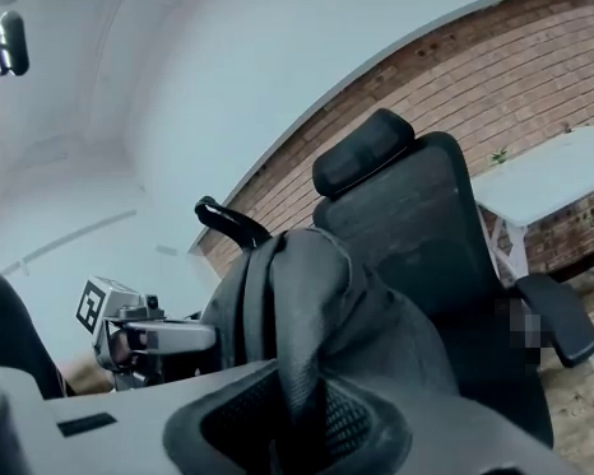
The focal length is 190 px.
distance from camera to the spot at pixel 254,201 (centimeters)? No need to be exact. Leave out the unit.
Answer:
134
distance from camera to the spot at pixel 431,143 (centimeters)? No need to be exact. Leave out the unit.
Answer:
45
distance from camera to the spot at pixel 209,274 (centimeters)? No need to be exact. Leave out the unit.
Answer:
188
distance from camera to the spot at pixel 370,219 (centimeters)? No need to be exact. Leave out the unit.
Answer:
60
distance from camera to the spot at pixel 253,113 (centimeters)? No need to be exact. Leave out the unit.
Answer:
96
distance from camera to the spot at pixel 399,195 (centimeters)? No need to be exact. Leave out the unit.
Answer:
54
